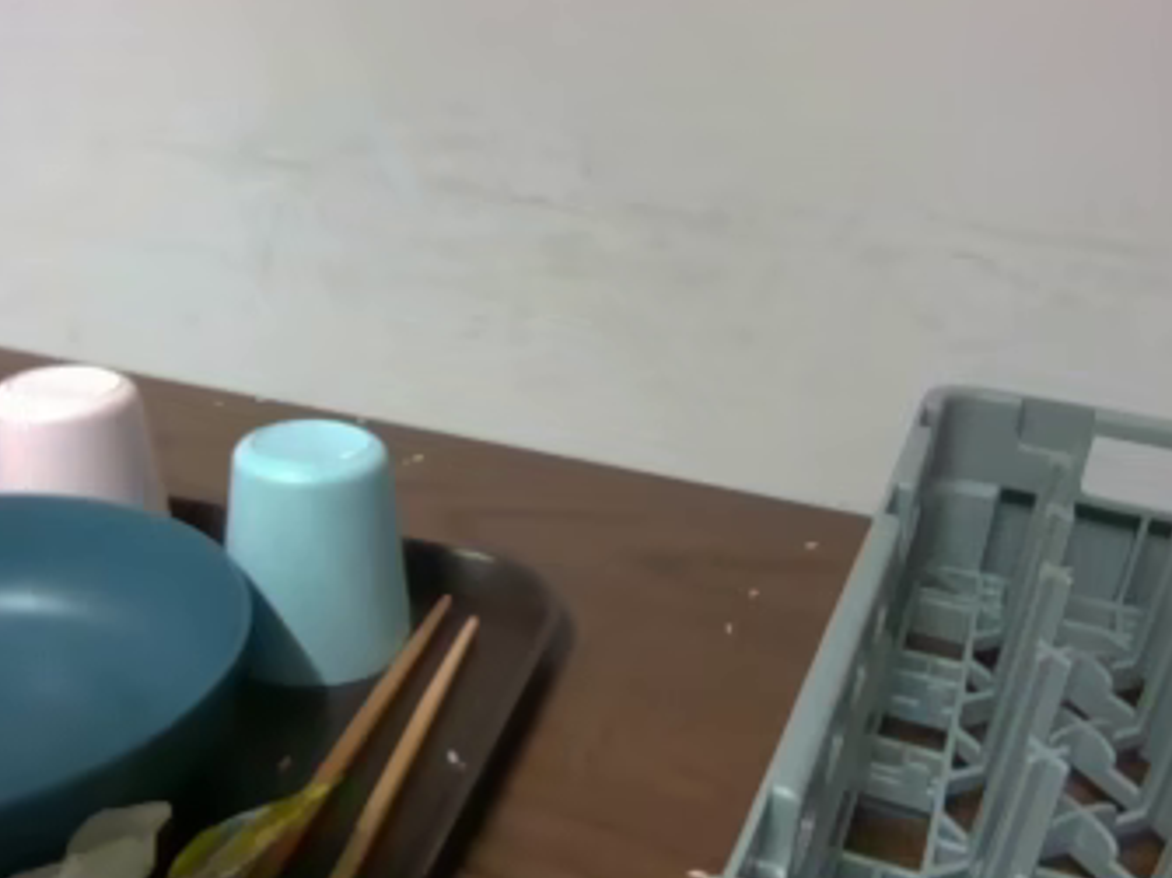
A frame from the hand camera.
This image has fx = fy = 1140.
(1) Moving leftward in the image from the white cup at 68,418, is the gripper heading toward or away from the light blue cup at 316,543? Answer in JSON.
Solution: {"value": "away from"}
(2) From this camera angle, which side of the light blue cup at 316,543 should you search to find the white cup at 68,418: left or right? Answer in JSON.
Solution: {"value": "left"}
